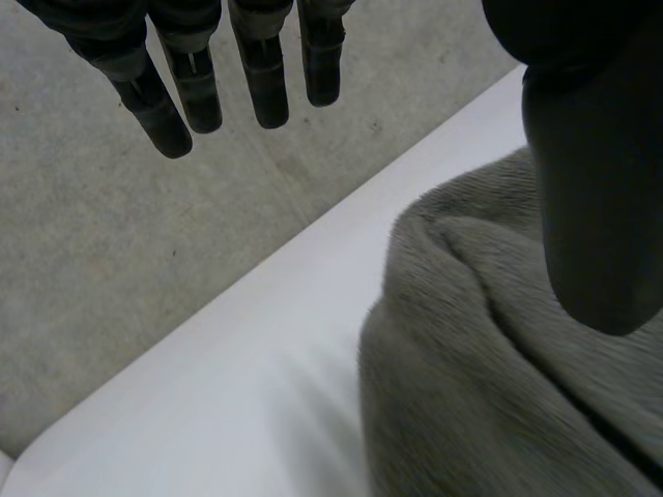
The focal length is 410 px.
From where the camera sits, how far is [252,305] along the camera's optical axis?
21.86 inches

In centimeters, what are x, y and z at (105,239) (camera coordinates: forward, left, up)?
(59.7, 33.6, 1.8)

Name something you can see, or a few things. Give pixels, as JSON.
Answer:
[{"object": "towel", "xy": [497, 374]}]

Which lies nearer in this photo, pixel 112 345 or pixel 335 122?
pixel 112 345

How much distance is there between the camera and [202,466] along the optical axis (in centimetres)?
33.3

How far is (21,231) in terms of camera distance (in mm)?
553

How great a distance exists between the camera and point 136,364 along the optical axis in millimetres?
615

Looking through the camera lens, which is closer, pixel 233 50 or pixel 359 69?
pixel 233 50

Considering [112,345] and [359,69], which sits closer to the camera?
[112,345]

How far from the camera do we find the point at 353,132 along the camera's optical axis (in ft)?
2.413

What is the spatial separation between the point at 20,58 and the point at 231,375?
49.4cm

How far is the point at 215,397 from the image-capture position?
1.351 feet

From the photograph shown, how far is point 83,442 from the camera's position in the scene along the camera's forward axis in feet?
1.613

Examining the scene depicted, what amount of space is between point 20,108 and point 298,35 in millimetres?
416

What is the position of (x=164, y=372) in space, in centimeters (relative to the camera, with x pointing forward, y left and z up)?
(53.3, 22.2, -15.9)

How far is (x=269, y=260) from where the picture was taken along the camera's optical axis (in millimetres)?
679

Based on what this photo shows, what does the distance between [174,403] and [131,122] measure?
40.1cm

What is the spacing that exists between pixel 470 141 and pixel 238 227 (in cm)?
39.8
